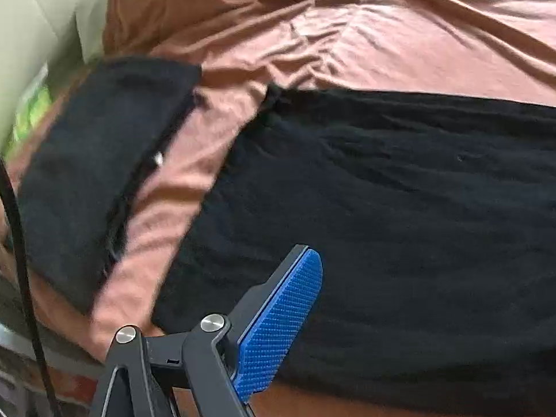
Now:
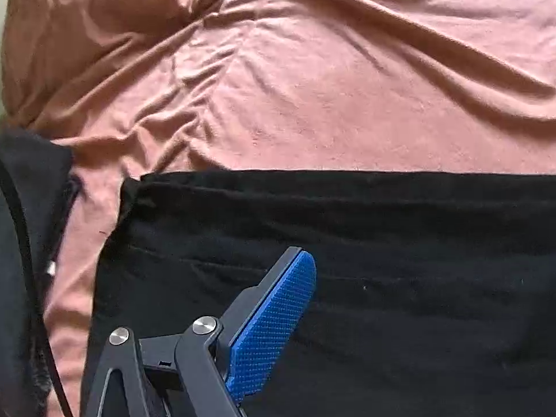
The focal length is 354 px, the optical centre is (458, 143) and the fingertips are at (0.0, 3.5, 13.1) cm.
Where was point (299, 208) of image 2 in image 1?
[415, 110]
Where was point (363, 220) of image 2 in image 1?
[459, 121]
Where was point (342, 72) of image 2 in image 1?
[434, 42]
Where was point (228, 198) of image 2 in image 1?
[359, 102]
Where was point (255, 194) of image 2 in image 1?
[381, 101]
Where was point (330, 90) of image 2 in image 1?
[427, 52]
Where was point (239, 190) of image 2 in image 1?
[367, 98]
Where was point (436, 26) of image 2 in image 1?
[501, 20]
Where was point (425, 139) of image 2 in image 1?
[497, 86]
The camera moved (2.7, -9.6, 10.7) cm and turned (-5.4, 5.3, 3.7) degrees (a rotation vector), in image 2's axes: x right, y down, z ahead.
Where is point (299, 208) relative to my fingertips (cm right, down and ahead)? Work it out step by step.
Match in image 1: (415, 110)
Lens distortion: large, but it has little effect on this depth
Corrected for the turn = (415, 110) rotated by (5.4, -5.3, -3.7) degrees = (377, 79)
Disparity in y = 79 − 208 = -129 px
Pixels from centre = 79 − 143 = -64 px
Depth = (focal length × move down − pixels from centre × move ahead) ÷ disparity = (354 × (-9.6) − (-64) × 10.7) ÷ (-129) = (-3398.4 − (-684.8)) ÷ (-129) = -2713.6 ÷ (-129) = 21.0 cm
Right of the camera ≈ -10.4 cm
Down from the camera ≈ 4.2 cm
From the fingertips = (right, down, depth) − fingertips = (-10.4, 4.2, 21.0) − (0.0, 3.5, 13.1) = (-10.4, 0.7, 7.9) cm
Between the fingers? no
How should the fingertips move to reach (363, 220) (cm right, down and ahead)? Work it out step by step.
Match in image 1: (459, 121)
Lens distortion: small
Corrected for the turn = (459, 121) rotated by (5.4, -5.3, -3.7) degrees = (423, 88)
Disparity in y = 88 − 220 = -132 px
Pixels from centre = 88 − 143 = -55 px
Depth = (focal length × move down − pixels from centre × move ahead) ÷ disparity = (354 × (-9.6) − (-55) × 10.7) ÷ (-132) = (-3398.4 − (-588.5)) ÷ (-132) = -2809.9 ÷ (-132) = 21.3 cm
Right of the camera ≈ -6.0 cm
Down from the camera ≈ 4.8 cm
From the fingertips = (right, down, depth) − fingertips = (-6.0, 4.8, 21.3) − (0.0, 3.5, 13.1) = (-6.0, 1.3, 8.2) cm
Between the fingers? no
